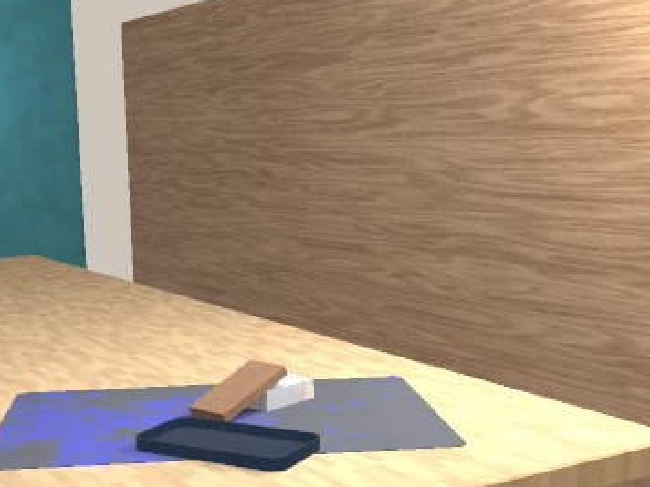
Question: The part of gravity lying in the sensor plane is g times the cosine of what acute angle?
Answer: 6 degrees

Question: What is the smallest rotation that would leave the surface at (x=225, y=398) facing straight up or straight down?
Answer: 19 degrees

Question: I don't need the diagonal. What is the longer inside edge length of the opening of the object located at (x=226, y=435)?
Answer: 0.146 metres

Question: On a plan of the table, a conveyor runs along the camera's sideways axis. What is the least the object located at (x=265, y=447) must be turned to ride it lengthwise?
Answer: 26 degrees

